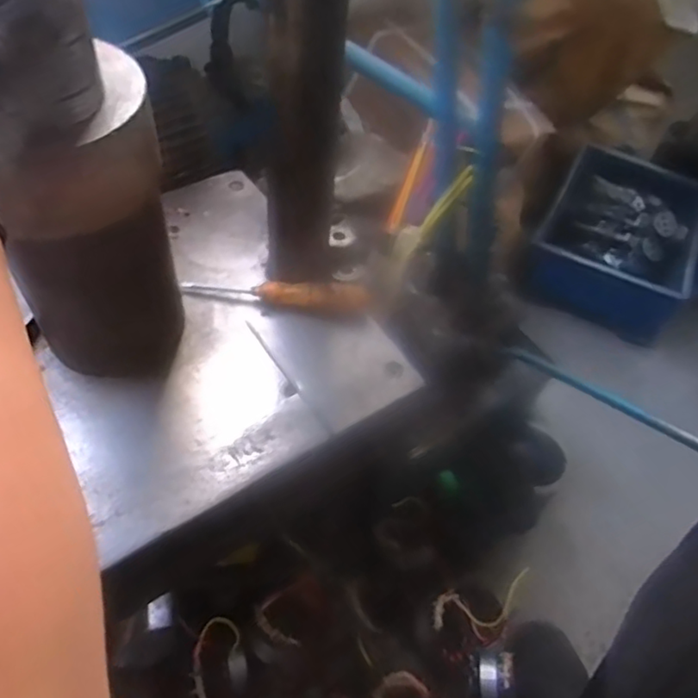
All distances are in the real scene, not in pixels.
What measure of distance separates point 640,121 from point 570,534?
939 mm

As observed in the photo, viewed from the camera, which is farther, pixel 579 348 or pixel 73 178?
pixel 579 348

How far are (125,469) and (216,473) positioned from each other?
78 mm

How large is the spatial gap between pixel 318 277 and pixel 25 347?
14.40 inches

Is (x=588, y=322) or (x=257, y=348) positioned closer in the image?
(x=257, y=348)

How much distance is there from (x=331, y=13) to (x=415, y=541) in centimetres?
63.7

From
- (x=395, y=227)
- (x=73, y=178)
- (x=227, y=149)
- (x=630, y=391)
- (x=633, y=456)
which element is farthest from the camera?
(x=630, y=391)

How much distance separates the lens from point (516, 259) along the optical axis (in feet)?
3.96

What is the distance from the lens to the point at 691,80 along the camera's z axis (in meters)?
1.26

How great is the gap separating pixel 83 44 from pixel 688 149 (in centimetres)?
127.4

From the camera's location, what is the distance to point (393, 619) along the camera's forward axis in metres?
0.80

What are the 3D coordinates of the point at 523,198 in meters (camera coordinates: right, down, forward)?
(0.333, -0.287, 1.159)

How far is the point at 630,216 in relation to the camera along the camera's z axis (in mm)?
1259

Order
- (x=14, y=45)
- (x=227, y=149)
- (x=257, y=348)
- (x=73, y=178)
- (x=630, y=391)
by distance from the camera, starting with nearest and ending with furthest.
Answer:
(x=14, y=45) < (x=73, y=178) < (x=257, y=348) < (x=227, y=149) < (x=630, y=391)

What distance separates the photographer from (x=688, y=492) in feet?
3.21

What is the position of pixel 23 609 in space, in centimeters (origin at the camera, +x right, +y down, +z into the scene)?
(-10.4, 8.3, 19.5)

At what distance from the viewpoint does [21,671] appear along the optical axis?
0.18m

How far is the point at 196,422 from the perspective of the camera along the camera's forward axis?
0.55 metres

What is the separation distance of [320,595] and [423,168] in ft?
1.80

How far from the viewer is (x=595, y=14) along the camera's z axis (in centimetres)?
96.1

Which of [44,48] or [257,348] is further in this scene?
[257,348]

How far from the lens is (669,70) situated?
1344mm

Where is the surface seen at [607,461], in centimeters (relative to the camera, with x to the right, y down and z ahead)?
(43.2, 18.8, 101.8)
